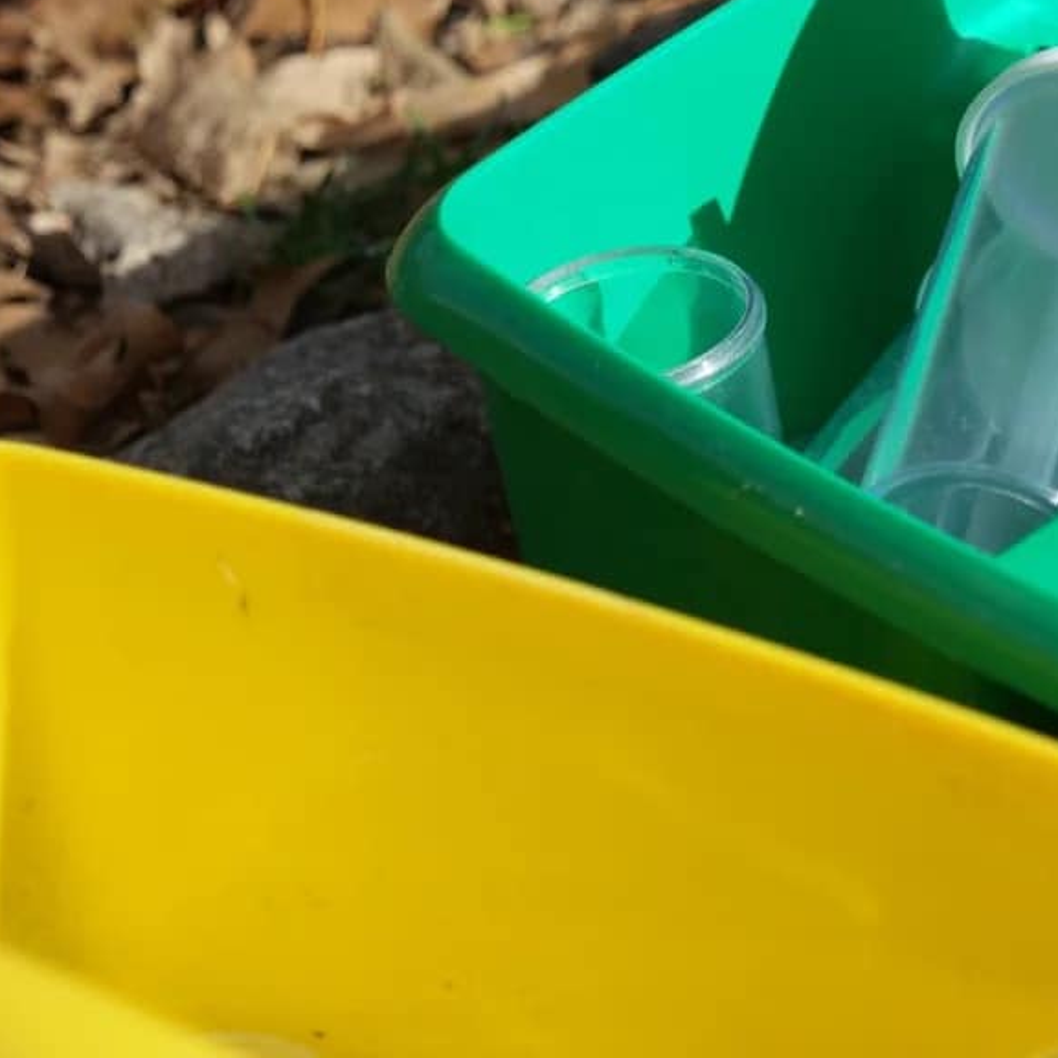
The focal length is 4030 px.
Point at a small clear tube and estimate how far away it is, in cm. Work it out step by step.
Location: (676, 320)
Edges: (566, 263), (777, 397)
Span in pixels = sqrt((777 - 566)**2 + (397 - 263)**2) = 250 px
Physical span ~ 3.7 cm
Depth = focal length * physical span / span in pixels = 4030 * 3.7 / 250 = 59.6 cm
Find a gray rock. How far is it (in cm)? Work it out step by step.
Location: (351, 436)
Edges: (122, 452), (493, 452)
Span in pixels = 493 - 122 = 371 px
Physical span ~ 6.6 cm
Depth = focal length * physical span / span in pixels = 4030 * 6.6 / 371 = 71.7 cm
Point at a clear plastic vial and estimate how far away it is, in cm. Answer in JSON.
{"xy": [1057, 292], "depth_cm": 60.0}
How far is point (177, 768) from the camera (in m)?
0.52
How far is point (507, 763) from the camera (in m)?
0.50
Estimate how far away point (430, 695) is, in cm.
50.5
